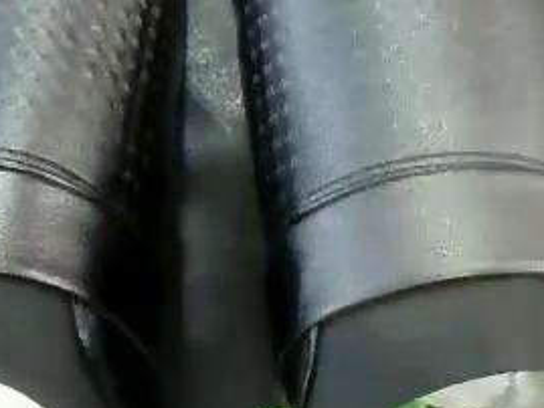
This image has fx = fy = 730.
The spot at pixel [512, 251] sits 12cm from the camera.
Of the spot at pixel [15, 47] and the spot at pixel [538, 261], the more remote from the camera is the spot at pixel [15, 47].
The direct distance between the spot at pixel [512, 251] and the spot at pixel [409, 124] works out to 3cm.
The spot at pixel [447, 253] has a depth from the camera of 12cm.
